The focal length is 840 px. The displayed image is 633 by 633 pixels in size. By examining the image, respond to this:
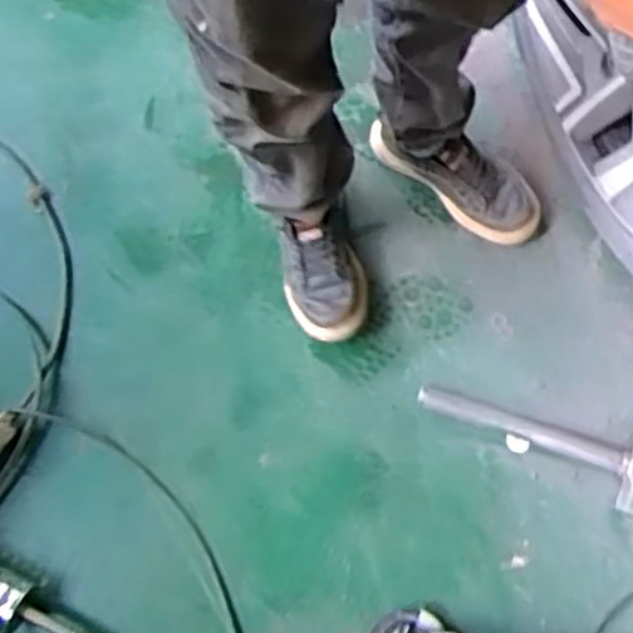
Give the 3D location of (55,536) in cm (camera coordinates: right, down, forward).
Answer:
(-32.6, 27.5, 109.7)

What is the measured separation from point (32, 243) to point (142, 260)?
19.9cm

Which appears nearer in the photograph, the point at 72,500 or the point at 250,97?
the point at 250,97

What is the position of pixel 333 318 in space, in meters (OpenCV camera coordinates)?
(0.022, 0.002, 1.084)

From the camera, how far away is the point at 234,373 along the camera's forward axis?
114.0 cm

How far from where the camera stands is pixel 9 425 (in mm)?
1099

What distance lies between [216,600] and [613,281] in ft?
2.204

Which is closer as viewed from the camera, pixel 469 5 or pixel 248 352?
pixel 469 5

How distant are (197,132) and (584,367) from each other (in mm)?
653

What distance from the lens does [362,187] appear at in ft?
3.999

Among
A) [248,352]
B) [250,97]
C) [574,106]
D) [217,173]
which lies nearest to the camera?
[250,97]

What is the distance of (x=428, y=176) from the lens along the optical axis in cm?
113.2

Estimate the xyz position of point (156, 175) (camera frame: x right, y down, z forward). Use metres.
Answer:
(-0.235, -0.209, 1.238)

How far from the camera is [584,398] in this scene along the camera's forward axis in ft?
3.644

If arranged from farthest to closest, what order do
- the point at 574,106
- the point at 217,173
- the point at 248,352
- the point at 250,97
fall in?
the point at 217,173
the point at 248,352
the point at 574,106
the point at 250,97

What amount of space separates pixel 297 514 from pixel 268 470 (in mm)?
67

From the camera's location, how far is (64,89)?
1270 millimetres

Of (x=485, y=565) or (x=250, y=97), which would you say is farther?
(x=485, y=565)

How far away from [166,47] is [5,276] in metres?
0.417

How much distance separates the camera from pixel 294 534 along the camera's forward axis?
1.104 metres

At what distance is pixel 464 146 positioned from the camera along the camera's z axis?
1.099 meters

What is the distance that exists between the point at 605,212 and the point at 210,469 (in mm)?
609

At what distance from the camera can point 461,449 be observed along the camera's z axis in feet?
3.633
